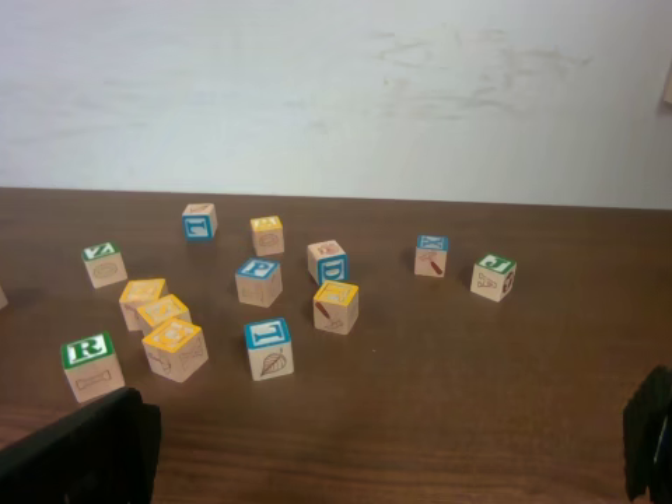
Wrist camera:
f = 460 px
the yellow block located at (x=336, y=293) side-to-side offset (millimetres): 28 left
gripper advance to level with the yellow block located at (x=336, y=293) (millimetres): 255
